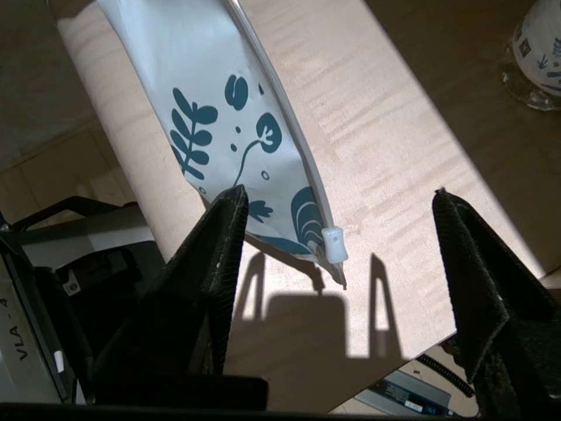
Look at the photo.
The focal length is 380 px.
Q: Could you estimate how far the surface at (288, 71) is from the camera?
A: around 26.3 cm
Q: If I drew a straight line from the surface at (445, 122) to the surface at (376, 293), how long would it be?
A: around 12.8 cm
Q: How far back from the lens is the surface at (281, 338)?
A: around 22.2 cm
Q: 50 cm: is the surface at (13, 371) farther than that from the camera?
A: no
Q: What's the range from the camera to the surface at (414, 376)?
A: around 91.7 cm
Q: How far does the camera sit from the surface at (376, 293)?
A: around 22.6 cm
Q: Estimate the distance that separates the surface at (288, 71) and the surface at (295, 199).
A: around 13.8 cm
